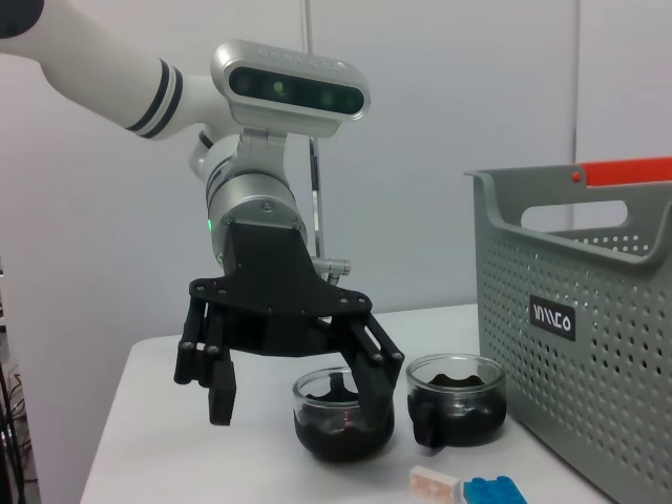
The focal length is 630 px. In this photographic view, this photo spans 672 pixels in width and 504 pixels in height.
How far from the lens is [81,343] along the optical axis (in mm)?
821

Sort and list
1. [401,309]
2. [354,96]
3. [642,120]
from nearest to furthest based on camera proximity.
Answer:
[354,96] → [642,120] → [401,309]

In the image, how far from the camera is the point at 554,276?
0.427 meters

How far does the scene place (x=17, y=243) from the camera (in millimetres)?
783

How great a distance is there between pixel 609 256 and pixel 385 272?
50.5 cm

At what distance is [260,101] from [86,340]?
0.539 meters

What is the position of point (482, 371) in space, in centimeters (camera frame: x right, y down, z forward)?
(11.4, 9.6, 52.0)

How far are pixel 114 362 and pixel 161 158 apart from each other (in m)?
0.273

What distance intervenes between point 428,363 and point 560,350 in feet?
0.427

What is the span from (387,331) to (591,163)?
30.4 centimetres

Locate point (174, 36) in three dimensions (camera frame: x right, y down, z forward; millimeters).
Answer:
(-199, -258, 762)

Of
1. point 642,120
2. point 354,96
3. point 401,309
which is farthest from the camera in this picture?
point 401,309

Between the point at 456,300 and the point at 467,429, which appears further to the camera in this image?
the point at 456,300

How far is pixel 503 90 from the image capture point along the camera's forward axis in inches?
32.74

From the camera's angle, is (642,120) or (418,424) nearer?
(418,424)

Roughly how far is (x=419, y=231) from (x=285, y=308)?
49.9 cm

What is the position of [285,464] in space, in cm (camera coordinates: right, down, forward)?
(-4.3, 15.8, 47.7)

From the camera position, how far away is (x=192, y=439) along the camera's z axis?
528 mm

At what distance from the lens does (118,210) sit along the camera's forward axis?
0.794 m

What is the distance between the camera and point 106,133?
0.774m

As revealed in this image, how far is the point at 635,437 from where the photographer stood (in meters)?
0.364

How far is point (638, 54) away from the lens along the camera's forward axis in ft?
2.432

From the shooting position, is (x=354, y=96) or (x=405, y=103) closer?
(x=354, y=96)
